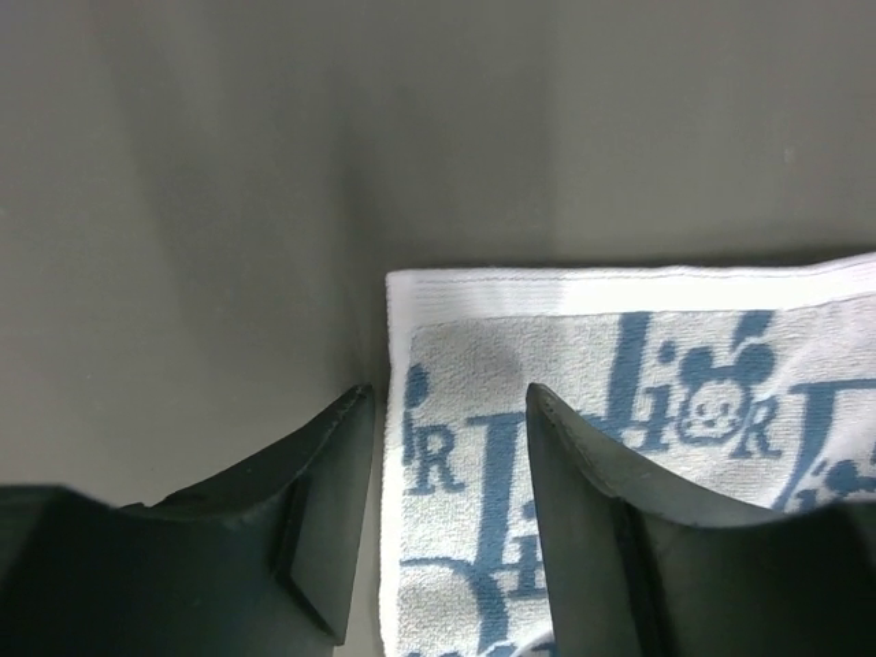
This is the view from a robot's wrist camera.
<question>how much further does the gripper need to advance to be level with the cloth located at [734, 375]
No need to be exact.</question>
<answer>2 centimeters.</answer>
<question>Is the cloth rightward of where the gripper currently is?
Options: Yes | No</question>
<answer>Yes</answer>
